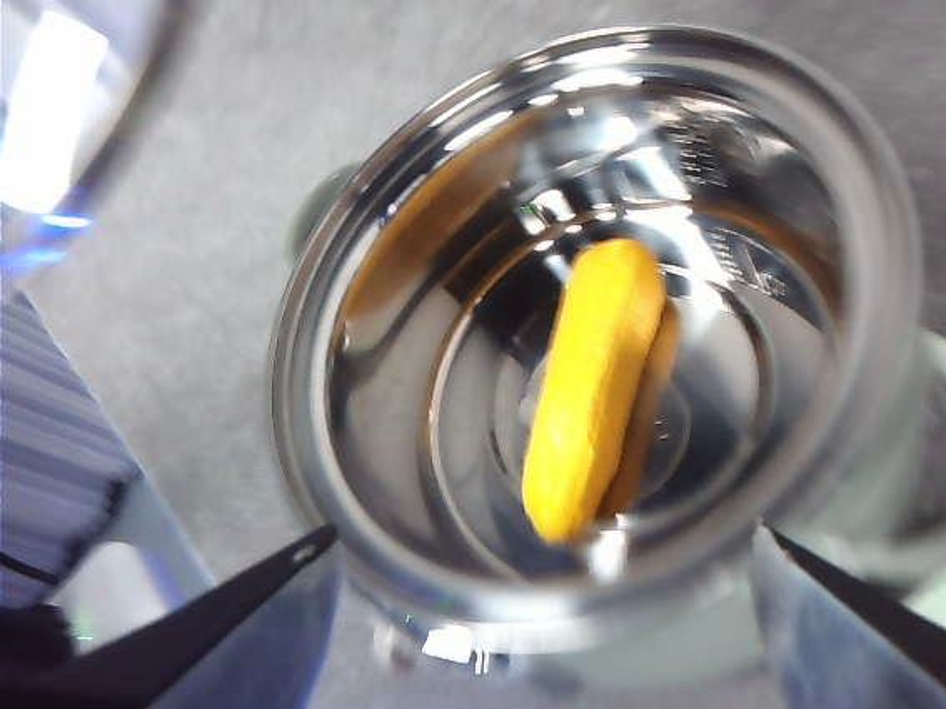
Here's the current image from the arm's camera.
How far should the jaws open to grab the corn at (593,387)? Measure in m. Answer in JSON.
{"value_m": 0.039}
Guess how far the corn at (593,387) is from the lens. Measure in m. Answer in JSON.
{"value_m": 0.296}
